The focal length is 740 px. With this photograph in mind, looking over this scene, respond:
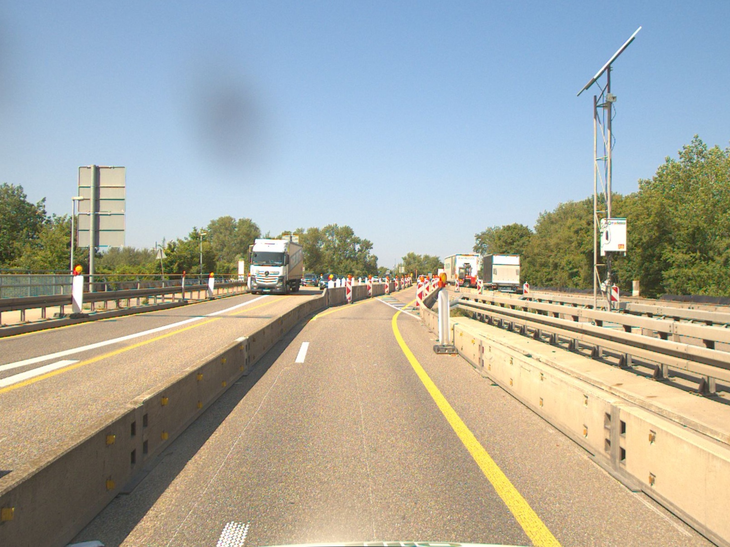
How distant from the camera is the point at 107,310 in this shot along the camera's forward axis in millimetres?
25343

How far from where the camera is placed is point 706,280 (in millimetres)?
54398

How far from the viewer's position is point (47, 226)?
5011 centimetres

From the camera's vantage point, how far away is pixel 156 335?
17673mm

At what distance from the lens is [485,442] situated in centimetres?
679

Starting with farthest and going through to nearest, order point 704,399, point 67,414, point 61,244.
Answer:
point 61,244 → point 704,399 → point 67,414

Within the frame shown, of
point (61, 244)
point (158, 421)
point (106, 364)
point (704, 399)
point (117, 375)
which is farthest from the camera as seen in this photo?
point (61, 244)

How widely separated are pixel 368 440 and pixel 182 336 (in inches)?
461

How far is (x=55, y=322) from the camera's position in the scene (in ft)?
65.4

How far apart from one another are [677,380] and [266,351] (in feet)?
23.4

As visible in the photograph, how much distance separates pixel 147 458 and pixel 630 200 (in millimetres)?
59212

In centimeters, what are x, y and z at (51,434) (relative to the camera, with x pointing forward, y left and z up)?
(693, 295, -145)

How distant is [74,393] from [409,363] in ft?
18.9

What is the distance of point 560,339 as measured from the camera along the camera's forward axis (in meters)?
15.9

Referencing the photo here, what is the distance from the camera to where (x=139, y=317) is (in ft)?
79.3

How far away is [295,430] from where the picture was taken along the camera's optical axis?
7.18 m

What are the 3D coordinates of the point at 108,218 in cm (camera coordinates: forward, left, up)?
(3712, 1294, 265)

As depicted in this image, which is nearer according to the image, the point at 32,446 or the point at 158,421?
the point at 158,421

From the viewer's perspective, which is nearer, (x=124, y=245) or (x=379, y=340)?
(x=379, y=340)

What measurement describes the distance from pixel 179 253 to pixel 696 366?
178ft

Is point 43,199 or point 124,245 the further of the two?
point 43,199

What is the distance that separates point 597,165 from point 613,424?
40.0 feet

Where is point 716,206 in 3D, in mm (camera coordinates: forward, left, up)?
(57301, -27387, 4980)
